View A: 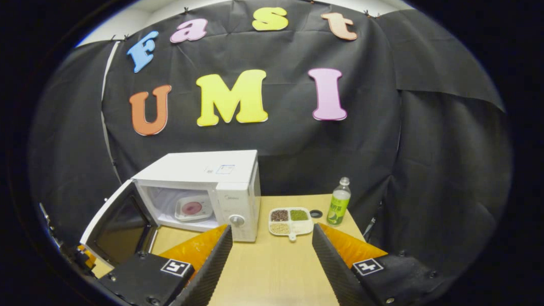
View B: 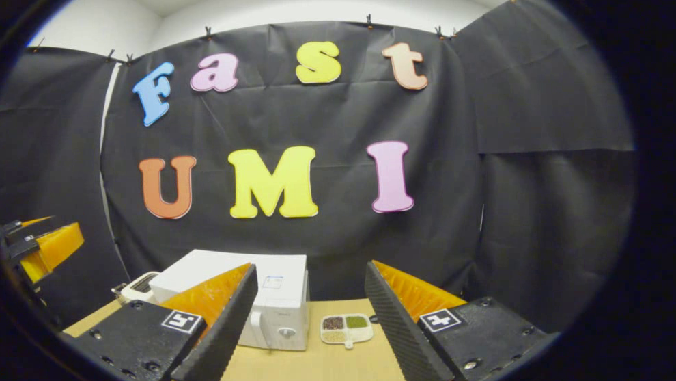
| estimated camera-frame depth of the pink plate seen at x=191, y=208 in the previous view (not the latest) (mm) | 546 |
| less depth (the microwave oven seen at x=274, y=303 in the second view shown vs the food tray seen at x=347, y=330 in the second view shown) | microwave oven |
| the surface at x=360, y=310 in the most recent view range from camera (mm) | 686 |
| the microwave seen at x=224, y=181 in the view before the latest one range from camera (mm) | 394 |
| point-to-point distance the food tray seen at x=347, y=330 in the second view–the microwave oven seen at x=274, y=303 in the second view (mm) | 325 |
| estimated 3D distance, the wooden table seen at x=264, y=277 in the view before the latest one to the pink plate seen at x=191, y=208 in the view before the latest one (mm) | 405 |
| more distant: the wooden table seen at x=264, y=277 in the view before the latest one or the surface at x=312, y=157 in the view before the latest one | surface at x=312, y=157 in the view before the latest one |
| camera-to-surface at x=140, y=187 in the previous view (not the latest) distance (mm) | 402 |
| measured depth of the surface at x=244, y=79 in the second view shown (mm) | 761 |
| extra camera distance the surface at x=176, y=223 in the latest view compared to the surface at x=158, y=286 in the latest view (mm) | 372 |
